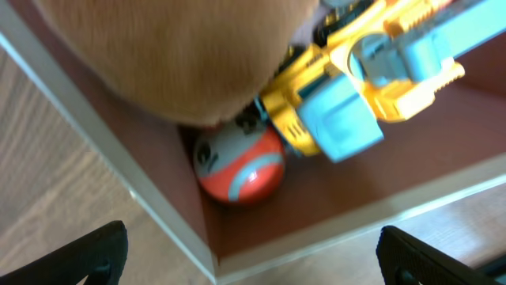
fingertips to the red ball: 6 cm
